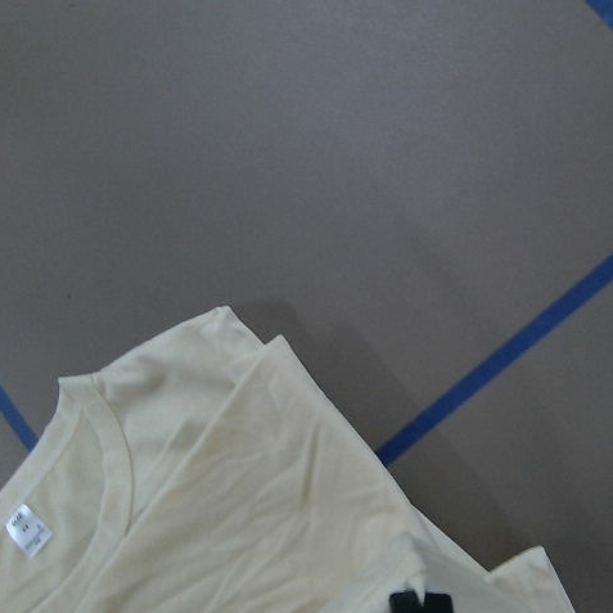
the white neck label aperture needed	2.6 cm
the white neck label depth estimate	34.5 cm
